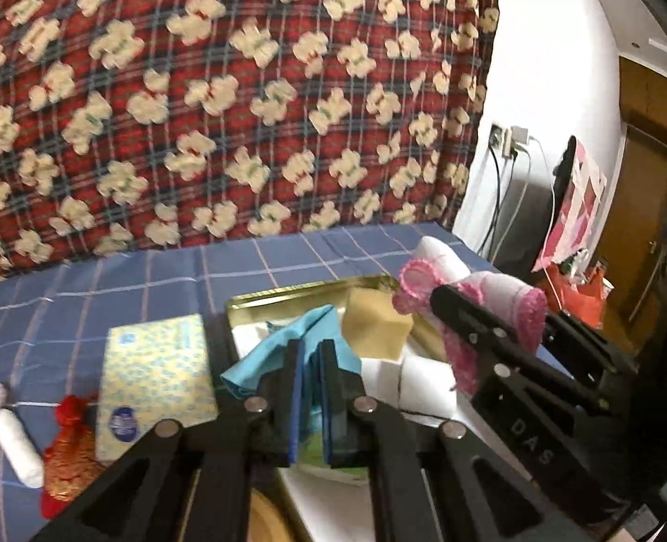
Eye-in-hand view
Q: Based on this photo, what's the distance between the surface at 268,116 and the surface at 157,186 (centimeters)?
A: about 19.8 centimetres
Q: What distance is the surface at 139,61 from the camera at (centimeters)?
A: about 22.8 centimetres
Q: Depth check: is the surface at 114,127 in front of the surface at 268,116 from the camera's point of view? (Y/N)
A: Y
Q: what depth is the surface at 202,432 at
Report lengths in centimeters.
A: about 6.2 centimetres
